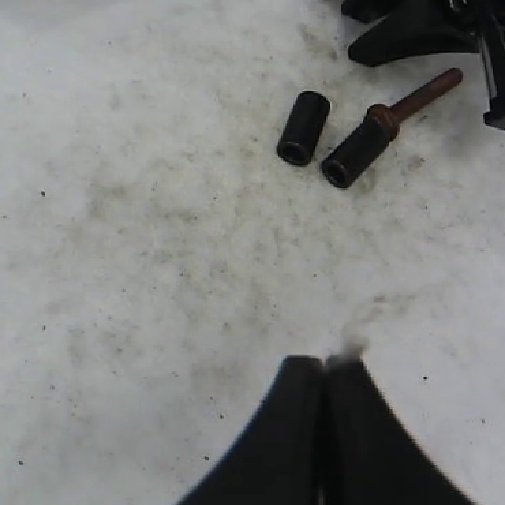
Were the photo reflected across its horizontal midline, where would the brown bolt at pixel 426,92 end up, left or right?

right

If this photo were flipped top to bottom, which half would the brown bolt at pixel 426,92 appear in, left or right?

right

